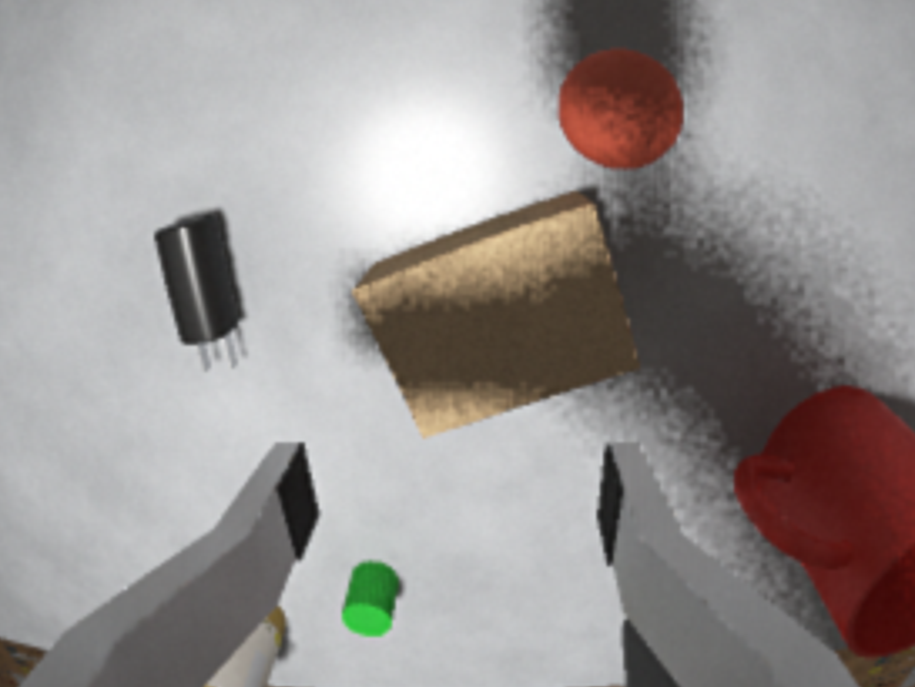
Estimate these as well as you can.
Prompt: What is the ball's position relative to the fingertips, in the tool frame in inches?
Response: The fingertips need to go 1.7 inches right, 2.9 inches up and 2.8 inches forward.

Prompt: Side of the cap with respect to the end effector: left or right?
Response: That's left.

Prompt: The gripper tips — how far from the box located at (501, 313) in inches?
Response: 2.9 inches from the fingertips.

